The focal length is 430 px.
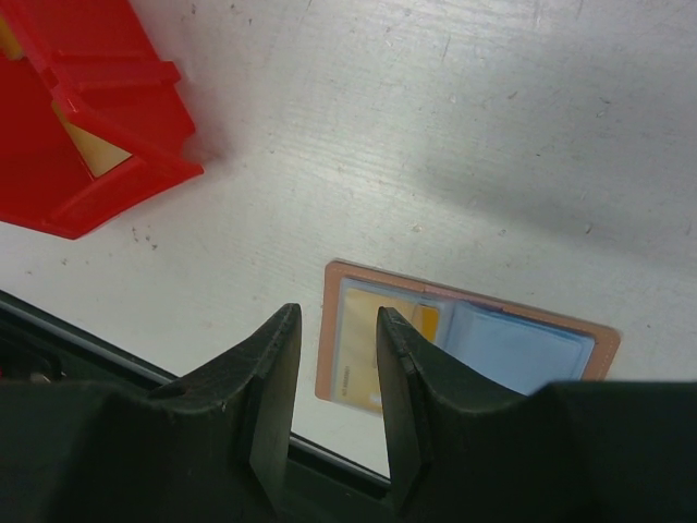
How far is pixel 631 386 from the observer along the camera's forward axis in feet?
0.111

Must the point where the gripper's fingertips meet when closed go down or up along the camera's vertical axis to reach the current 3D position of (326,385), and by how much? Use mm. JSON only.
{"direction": "down", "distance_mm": 66}

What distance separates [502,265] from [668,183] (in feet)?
0.255

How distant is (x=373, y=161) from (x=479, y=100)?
5.9 cm

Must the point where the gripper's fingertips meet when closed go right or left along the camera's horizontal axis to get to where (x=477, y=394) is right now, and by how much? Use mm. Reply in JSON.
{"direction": "right", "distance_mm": 25}

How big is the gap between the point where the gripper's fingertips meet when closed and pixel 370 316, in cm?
10.7

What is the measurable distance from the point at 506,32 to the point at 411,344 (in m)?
0.148

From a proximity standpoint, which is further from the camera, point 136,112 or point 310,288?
point 310,288

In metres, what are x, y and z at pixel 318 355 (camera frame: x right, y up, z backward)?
(-0.018, -0.063, -0.284)

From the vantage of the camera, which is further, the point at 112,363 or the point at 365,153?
the point at 112,363

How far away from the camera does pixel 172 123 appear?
0.762 ft

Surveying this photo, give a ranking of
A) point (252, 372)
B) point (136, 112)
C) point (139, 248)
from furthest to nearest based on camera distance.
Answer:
1. point (139, 248)
2. point (136, 112)
3. point (252, 372)

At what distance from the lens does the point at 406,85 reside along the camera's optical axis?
201 millimetres

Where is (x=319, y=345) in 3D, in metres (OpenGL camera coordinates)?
(-0.017, -0.056, -0.280)

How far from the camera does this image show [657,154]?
178mm

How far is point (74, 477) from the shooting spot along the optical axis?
0.030 meters

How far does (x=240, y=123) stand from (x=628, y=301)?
221 mm

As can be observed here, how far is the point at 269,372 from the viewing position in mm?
87

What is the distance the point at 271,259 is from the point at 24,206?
14.7 centimetres

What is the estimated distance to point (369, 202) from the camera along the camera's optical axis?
0.231 metres

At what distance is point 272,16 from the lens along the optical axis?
0.209m

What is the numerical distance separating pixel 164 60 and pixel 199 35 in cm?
2.8

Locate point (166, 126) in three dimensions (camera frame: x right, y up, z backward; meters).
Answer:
(-0.095, 0.070, -0.226)

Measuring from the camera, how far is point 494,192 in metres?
0.207

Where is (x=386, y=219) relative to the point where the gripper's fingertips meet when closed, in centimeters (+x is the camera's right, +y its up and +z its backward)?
(2.4, 4.1, -8.3)

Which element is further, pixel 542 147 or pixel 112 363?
pixel 112 363

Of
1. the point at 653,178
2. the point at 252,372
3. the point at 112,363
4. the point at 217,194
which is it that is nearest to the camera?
the point at 252,372
